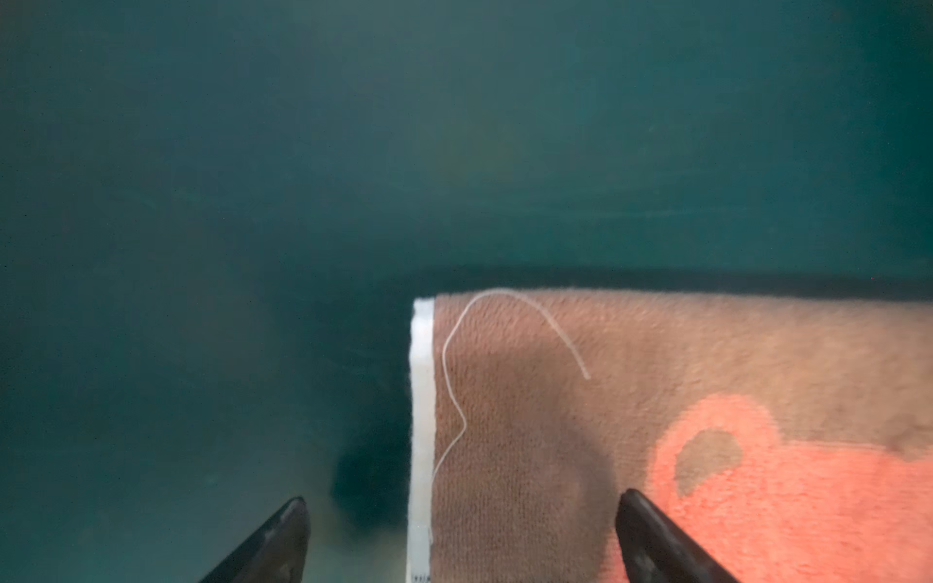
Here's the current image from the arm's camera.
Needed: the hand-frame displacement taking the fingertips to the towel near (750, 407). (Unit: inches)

right: 3.6; up: 0.6; forward: 0.6

